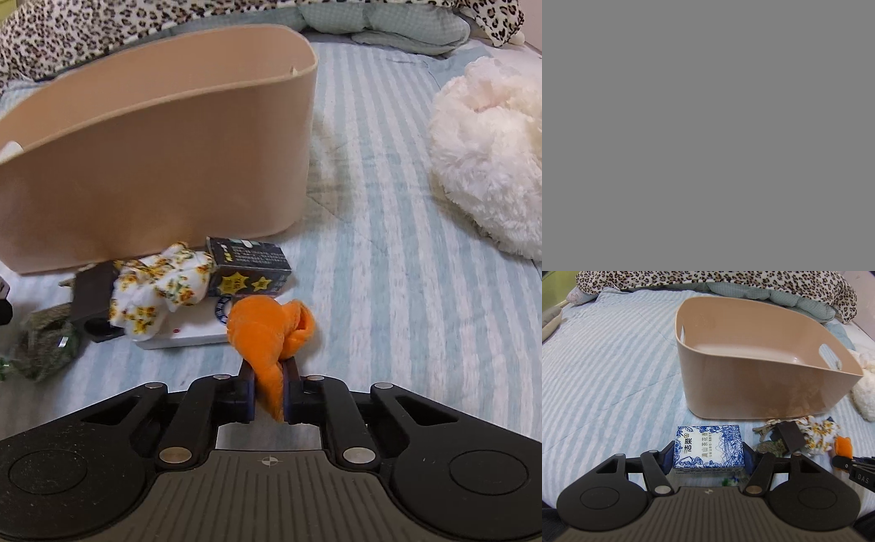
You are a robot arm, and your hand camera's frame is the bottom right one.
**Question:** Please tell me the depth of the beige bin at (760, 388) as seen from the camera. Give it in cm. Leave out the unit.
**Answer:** 15.1

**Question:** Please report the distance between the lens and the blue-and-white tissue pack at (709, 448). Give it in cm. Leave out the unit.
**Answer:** 12.9

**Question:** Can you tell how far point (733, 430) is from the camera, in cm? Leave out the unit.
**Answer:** 14.0

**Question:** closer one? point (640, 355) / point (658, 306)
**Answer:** point (640, 355)

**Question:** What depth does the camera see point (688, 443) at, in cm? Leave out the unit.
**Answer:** 13.2

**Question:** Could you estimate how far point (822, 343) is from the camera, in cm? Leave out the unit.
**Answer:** 24.7

